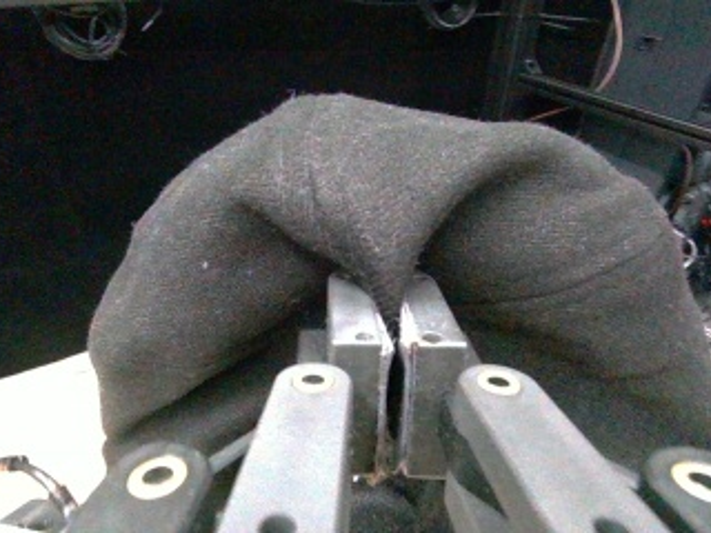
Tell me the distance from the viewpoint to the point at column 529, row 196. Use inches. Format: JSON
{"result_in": 3.7}

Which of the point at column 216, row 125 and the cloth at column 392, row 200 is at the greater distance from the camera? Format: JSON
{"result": "point at column 216, row 125"}

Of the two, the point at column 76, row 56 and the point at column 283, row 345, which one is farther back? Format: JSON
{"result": "point at column 76, row 56"}

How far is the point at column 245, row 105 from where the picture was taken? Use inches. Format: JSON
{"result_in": 43.3}

